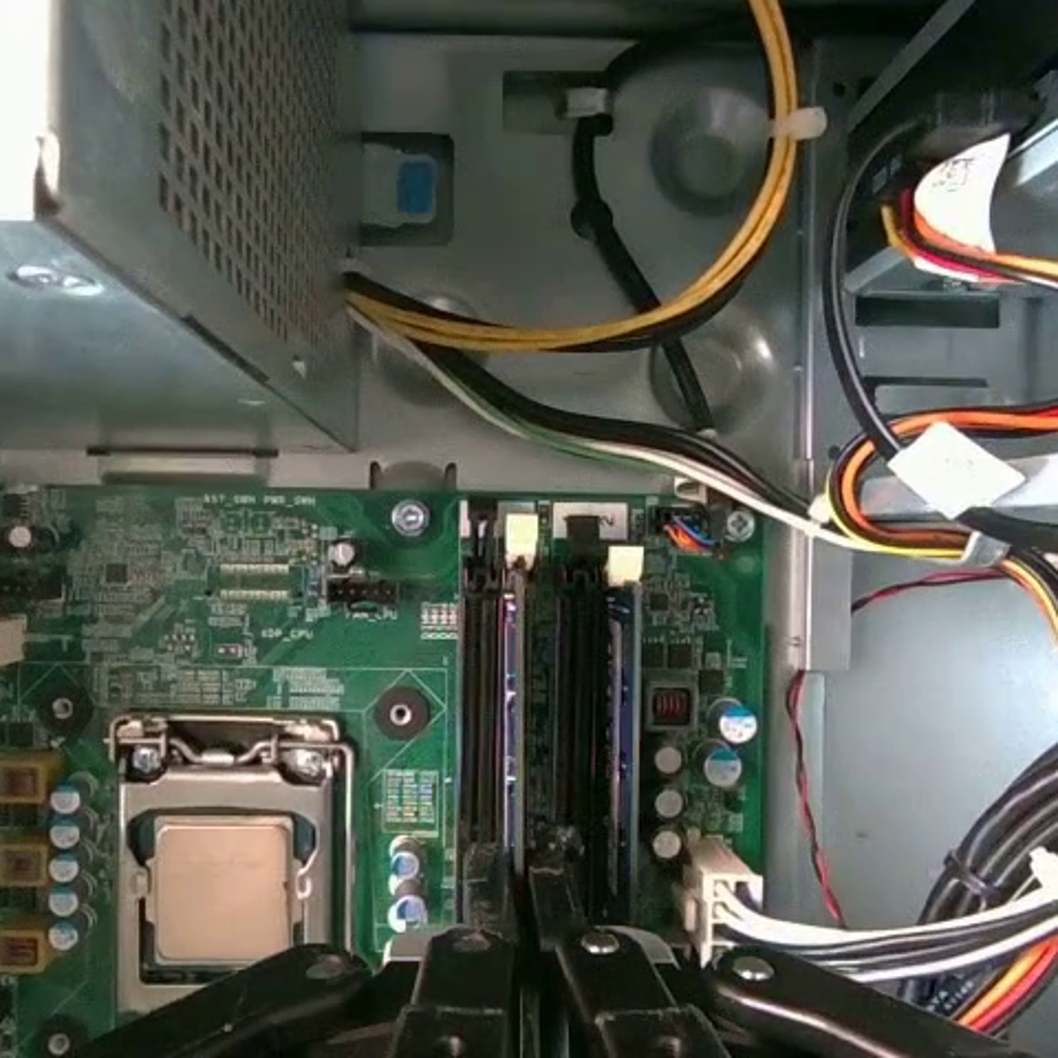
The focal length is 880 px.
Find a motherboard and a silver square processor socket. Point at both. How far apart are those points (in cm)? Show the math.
Motherboard: pixel (111, 743), depth: about 18.7 cm
Silver square processor socket: pixel (219, 904), depth: about 18.7 cm
Gap in the image plane: about 4.2 cm
Depth gap = 18.7 - 18.7 = 0.0 cm
Total distance = sqrt(gap in the image plane^2 + depth gap^2) = sqrt(4.2^2 + 0.0^2) = 4.2 cm
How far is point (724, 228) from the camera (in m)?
0.20
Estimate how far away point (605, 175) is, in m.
0.20
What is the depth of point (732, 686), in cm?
19.2
